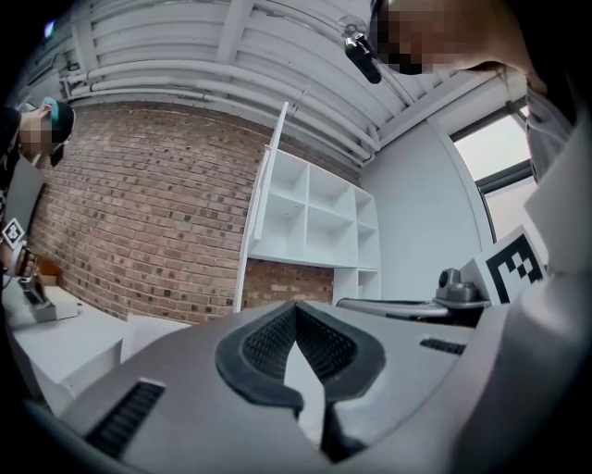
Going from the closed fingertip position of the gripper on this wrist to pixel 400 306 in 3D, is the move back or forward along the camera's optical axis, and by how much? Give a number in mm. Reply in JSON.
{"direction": "back", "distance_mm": 30}

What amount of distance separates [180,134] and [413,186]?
7.104 feet

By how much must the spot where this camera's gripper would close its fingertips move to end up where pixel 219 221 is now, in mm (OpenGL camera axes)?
(-504, 143, -737)

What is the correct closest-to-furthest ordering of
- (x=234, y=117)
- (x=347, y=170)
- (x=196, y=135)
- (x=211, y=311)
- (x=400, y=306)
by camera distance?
(x=400, y=306) → (x=211, y=311) → (x=196, y=135) → (x=234, y=117) → (x=347, y=170)

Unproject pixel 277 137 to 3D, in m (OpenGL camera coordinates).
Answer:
(-0.060, 0.335, -0.419)

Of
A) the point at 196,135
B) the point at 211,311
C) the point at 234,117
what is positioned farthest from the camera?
the point at 234,117

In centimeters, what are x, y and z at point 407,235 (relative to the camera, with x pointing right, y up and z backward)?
(106.2, -0.2, -111.7)

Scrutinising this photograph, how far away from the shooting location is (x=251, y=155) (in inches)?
41.67

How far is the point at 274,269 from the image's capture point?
0.95 metres

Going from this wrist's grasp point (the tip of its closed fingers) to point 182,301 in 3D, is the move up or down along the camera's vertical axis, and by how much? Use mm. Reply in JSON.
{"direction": "down", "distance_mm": 335}

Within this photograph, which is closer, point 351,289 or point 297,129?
point 351,289

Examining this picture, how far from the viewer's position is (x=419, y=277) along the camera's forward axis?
0.94 meters

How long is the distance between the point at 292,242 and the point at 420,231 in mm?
1154

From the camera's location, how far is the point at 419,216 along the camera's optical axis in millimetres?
1034

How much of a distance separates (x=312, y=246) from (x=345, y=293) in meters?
0.42

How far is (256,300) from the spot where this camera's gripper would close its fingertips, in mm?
872

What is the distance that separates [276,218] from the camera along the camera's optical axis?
95.0 centimetres

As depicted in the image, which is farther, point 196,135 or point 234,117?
point 234,117

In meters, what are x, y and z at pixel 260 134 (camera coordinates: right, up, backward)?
(-0.337, 0.970, -1.152)

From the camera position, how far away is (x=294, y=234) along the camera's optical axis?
0.86m

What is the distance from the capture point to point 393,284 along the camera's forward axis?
3.732 feet

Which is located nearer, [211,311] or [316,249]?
[211,311]

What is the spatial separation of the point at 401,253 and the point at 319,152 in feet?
4.61

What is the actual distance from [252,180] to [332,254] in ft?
2.84

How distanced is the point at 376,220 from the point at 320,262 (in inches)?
28.00

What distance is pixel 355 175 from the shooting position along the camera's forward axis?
1736 millimetres

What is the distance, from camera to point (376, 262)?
3.347 feet
